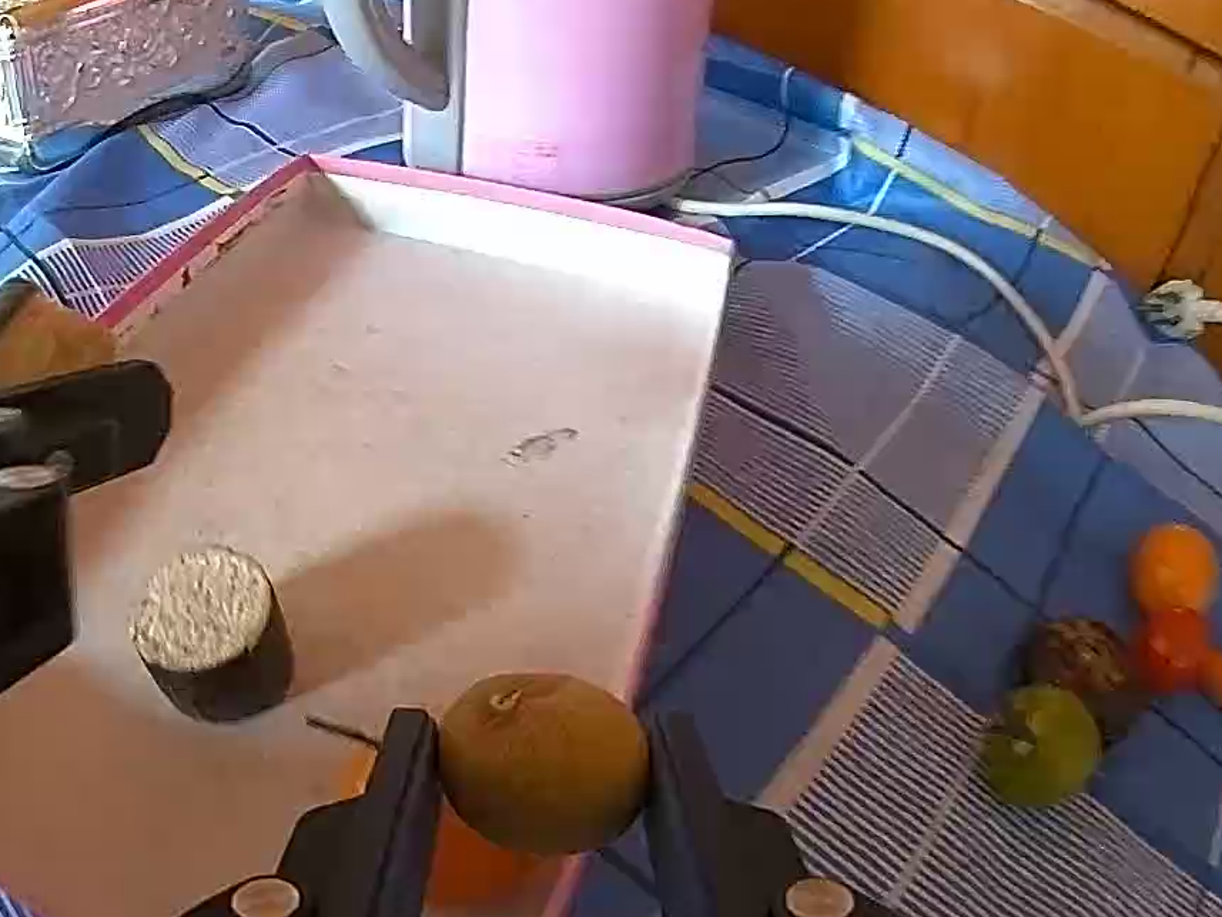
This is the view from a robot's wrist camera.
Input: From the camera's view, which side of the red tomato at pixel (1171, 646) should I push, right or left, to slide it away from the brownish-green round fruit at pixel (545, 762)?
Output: Left
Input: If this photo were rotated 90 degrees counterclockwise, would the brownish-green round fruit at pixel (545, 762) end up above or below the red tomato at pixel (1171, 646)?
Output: Below
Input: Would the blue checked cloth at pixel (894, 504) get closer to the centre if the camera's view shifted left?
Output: No
